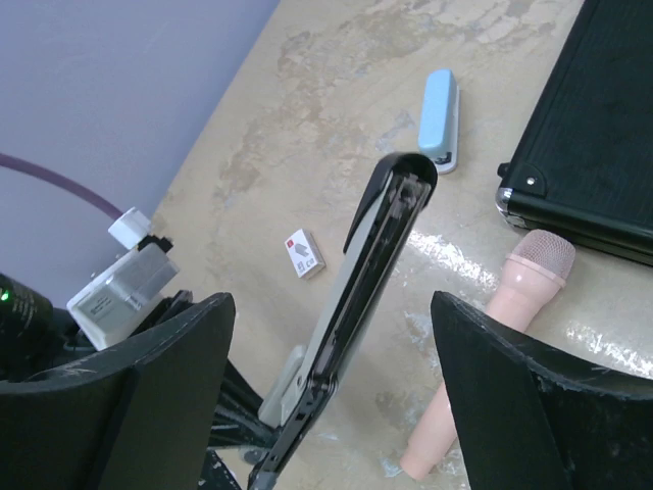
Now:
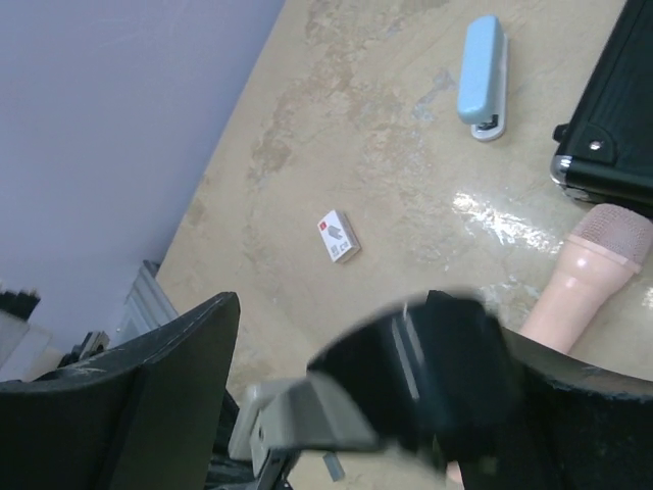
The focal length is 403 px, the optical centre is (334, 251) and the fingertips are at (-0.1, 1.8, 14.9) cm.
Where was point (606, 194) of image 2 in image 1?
[539, 221]
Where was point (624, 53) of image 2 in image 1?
[552, 110]
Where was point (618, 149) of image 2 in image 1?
[548, 185]
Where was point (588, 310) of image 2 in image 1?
[525, 318]
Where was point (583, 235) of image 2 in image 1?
[521, 254]
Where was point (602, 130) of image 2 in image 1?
[536, 169]
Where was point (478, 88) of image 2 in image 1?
[435, 128]
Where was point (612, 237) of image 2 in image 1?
[544, 256]
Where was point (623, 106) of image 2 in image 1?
[551, 151]
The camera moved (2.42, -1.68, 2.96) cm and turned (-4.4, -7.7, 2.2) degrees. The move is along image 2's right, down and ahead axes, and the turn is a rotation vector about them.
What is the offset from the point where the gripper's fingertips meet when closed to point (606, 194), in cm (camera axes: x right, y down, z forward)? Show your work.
Match in image 1: (539, 221)
Lens distortion: small
With the camera's turn undone = (539, 221) rotated by (4.4, 7.7, -2.2) degrees = (613, 176)
Shift in y = 176 − 194 = -18 px
Pixels from centre = 176 − 251 = -75 px
Depth = (focal length × move down − pixels from centre × move ahead) / shift = (403 × (-1.68) − (-75) × 2.96) / (-18) = (-677.04 − (-222)) / (-18) = -455.04 / (-18) = 25.3 cm
Right of the camera ≈ 17.3 cm
Down from the camera ≈ -3.6 cm
Offset = (right, down, depth) − fingertips = (17.3, -3.6, 25.3) − (-0.1, 1.8, 14.9) = (17.4, -5.4, 10.4) cm
Between the fingers? no
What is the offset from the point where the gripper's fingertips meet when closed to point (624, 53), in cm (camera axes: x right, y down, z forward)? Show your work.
Match in image 1: (552, 110)
Lens distortion: small
With the camera's turn undone = (552, 110) rotated by (4.4, 7.7, -2.2) degrees = (630, 49)
Shift in x = 630 − 624 = 6 px, too small to triangulate
Depth by eye ≈ 25.7 cm
Right of the camera ≈ 18.8 cm
Down from the camera ≈ -12.8 cm
Offset = (right, down, depth) − fingertips = (18.8, -12.8, 25.7) − (-0.1, 1.8, 14.9) = (18.9, -14.6, 10.8) cm
Between the fingers? no
